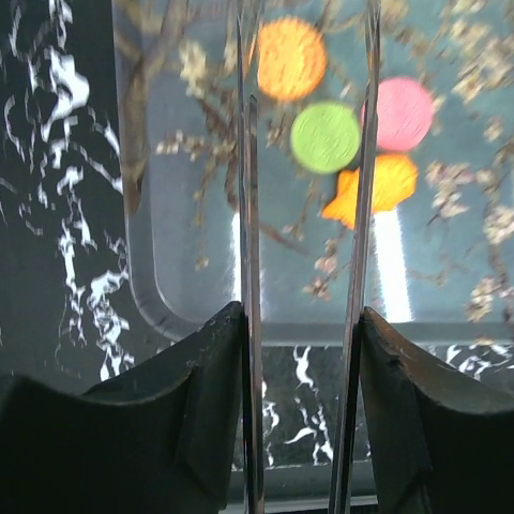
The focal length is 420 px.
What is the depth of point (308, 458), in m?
0.309
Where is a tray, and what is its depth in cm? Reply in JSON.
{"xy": [485, 259], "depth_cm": 28.2}
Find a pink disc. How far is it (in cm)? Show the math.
Position in the image: (405, 102)
Opposite edges: (405, 77), (405, 151)
Apparent size = 151 - 77 = 74 px
Actual size: about 4.6 cm
Depth = focal length * actual size / apparent size = 420 * 4.6 / 74 = 26.1 cm
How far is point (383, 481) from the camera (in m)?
0.103
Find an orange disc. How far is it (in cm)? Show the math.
Position in the image: (292, 56)
Opposite edges: (259, 58), (327, 58)
Apparent size = 327 - 259 = 68 px
Actual size: about 4.2 cm
Depth = focal length * actual size / apparent size = 420 * 4.2 / 68 = 25.9 cm
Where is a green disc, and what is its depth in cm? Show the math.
Position in the image: (326, 131)
Opposite edges: (321, 172), (329, 102)
Apparent size = sqrt((329 - 321)^2 + (172 - 102)^2) = 70 px
Actual size: about 4.4 cm
Depth = focal length * actual size / apparent size = 420 * 4.4 / 70 = 26.4 cm
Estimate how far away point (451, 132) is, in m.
0.271
